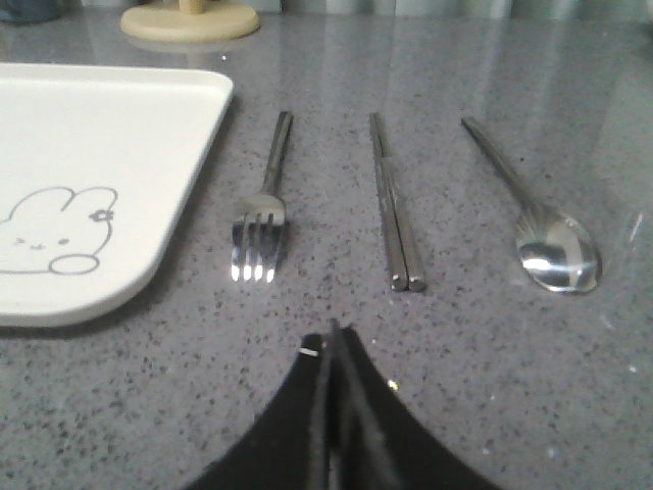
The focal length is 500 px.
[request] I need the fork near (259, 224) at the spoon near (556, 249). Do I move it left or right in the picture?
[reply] Right.
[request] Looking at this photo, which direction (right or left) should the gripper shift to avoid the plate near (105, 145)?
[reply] Right.
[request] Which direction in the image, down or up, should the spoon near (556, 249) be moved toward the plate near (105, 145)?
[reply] Up.
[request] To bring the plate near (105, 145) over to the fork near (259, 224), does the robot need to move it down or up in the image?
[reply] Down.
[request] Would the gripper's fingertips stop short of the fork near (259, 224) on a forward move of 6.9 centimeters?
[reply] Yep.
